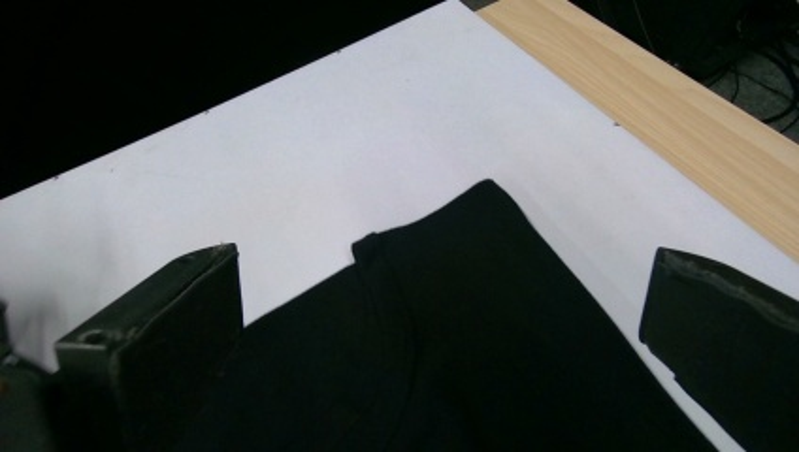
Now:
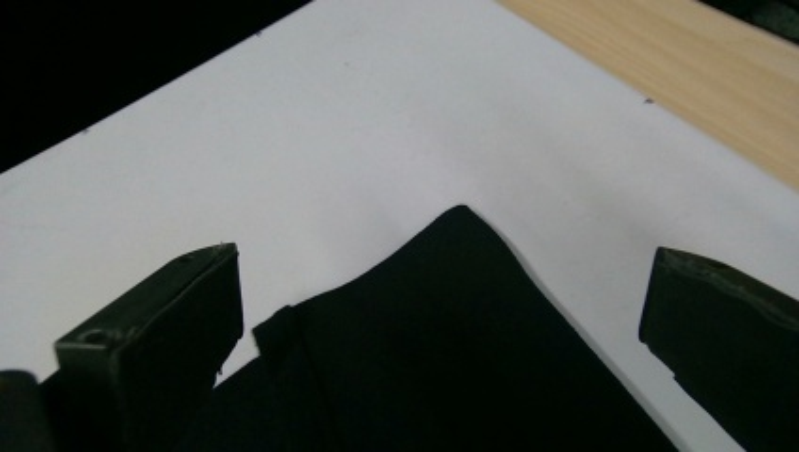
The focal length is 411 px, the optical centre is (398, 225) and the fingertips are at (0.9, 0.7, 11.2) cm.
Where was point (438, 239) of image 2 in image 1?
[473, 201]
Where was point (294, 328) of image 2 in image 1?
[380, 248]
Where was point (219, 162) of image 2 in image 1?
[313, 142]
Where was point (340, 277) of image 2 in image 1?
[403, 219]
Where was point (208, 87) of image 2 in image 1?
[301, 88]
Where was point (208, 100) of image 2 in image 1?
[302, 97]
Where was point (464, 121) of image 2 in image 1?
[491, 127]
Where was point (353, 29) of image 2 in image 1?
[411, 55]
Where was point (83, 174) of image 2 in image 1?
[209, 142]
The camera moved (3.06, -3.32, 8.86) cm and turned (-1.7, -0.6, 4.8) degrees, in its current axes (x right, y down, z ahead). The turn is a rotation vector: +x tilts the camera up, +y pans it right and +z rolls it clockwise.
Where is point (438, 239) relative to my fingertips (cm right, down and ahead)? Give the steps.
Same point in image 1: (473, 201)
Lens distortion: small
With the camera's turn undone = (473, 201) rotated by (1.7, 0.6, -4.8) degrees = (475, 182)
Disparity in y = 182 - 239 = -57 px
Pixels from centre = 182 - 225 = -43 px
Depth = (focal length · move down - pixels from centre · move ahead) / disparity = (411 · (-3.32) - (-43) · 8.86) / (-57) = (-1364.52 - (-380.98)) / (-57) = -983.54 / (-57) = 17.3 cm
Right of the camera = (x - centre x) · depth / focal length = (438 - 398) · 17.3 / 411 = 1.7 cm
Down from the camera = (y - centre y) · depth / focal length = (239 - 225) · 17.3 / 411 = 0.6 cm
Offset = (right, down, depth) - fingertips = (1.7, 0.6, 17.3) - (0.9, 0.7, 11.2) = (0.8, -0.1, 6.1) cm
Would closing now pinch that exact spot? no
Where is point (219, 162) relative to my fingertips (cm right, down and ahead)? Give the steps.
Same point in image 1: (313, 142)
Lens distortion: small
With the camera's turn undone = (313, 142) rotated by (1.7, 0.6, -4.8) degrees = (310, 137)
Disparity in x = 310 - 219 = 91 px
Pixels from centre = 310 - 398 = -88 px
Depth = (focal length · move right - pixels from centre · move ahead) / disparity = (411 · 3.06 - (-88) · 8.86) / 91 = (1257.66 - (-779.68)) / 91 = 2037.34 / 91 = 22.4 cm
Right of the camera = (x - centre x) · depth / focal length = (219 - 398) · 22.4 / 411 = -9.8 cm
Down from the camera = (y - centre y) · depth / focal length = (162 - 225) · 22.4 / 411 = -3.4 cm
Offset = (right, down, depth) - fingertips = (-9.8, -3.4, 22.4) - (0.9, 0.7, 11.2) = (-10.7, -4.1, 11.2) cm
Would closing now pinch that exact spot? no
